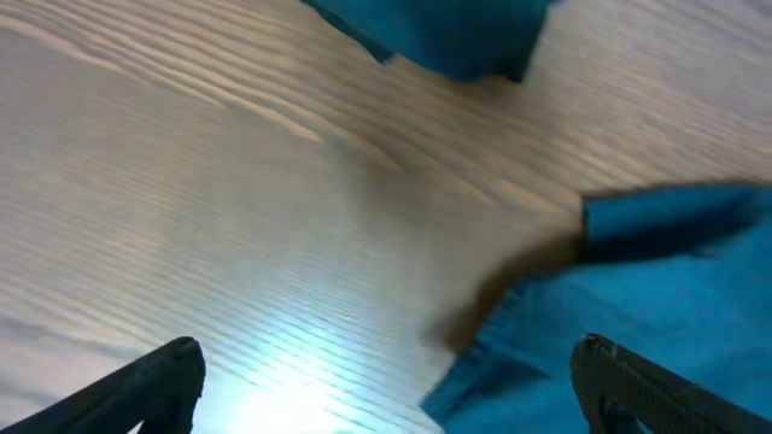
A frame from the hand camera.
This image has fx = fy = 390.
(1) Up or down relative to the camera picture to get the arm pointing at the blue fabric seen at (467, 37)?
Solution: up
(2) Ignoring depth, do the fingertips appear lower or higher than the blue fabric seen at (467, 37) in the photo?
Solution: lower
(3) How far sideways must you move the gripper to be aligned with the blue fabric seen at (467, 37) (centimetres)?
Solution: right 4.5 cm
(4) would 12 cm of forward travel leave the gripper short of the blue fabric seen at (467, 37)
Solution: yes
